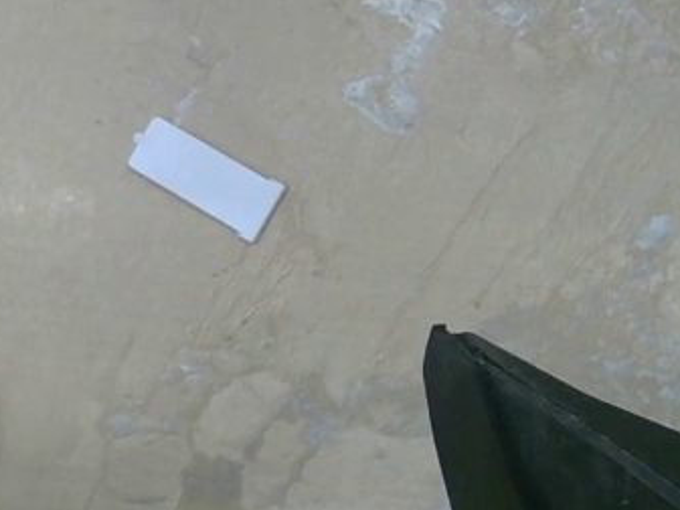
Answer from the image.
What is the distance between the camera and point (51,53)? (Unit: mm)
354 mm from the camera.
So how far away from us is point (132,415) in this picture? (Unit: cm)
Approximately 35.3 cm.
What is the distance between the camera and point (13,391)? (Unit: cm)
35.4 cm, roughly.
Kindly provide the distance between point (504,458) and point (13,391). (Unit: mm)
The distance is about 283 mm.
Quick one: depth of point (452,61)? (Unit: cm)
Point (452,61) sits about 35.3 cm away.
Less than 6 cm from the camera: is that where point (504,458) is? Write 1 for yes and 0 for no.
0
